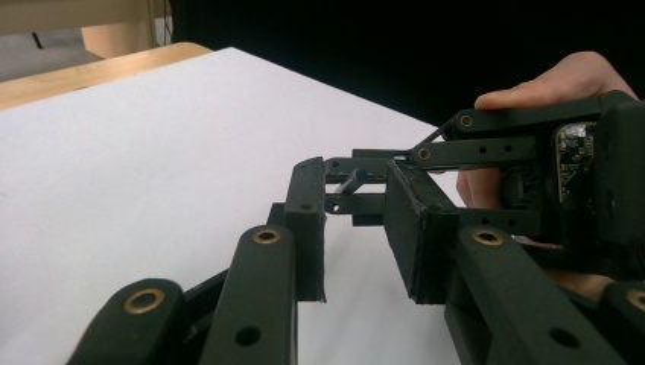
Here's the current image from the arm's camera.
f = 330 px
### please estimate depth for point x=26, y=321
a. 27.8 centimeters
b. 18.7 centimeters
b

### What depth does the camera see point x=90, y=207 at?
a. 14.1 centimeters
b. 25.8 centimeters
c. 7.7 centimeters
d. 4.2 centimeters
b

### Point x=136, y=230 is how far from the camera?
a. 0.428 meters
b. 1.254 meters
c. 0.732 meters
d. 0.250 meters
d

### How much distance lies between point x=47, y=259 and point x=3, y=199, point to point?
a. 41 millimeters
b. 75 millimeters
b

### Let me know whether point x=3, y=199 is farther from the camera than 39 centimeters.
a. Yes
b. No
b

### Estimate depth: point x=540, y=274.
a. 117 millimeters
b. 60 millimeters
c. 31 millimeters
b

